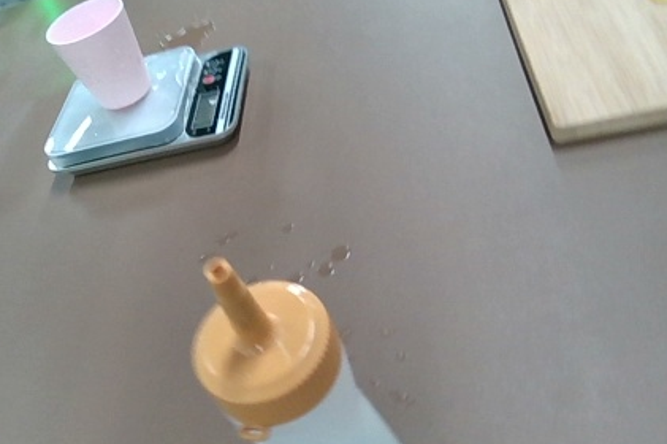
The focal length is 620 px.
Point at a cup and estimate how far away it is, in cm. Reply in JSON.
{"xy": [94, 40], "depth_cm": 53.3}
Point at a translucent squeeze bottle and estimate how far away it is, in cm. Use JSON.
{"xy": [266, 354], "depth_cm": 21.3}
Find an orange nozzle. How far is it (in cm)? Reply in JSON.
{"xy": [252, 325], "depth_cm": 21.2}
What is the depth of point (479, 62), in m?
0.541
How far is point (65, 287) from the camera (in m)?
0.520
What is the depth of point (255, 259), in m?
0.474
